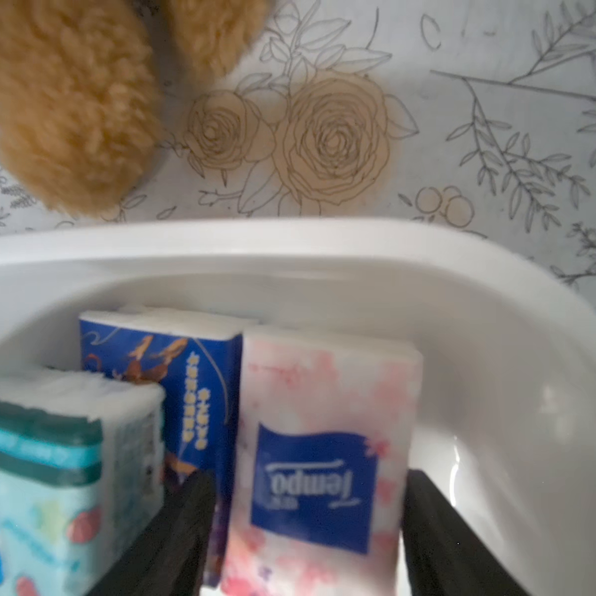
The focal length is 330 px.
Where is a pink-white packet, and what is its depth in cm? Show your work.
Position in the image: (329, 388)
Edge pixels: (236, 460), (405, 475)
Apparent size = √((405 − 236)² + (475 − 460)²) = 170 px
Actual size ≈ 4.6 cm
Depth = focal length × actual size ÷ apparent size = 330 × 4.6 ÷ 170 = 8.9 cm
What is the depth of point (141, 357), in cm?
9.4
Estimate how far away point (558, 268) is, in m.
0.108
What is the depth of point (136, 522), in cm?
8.1
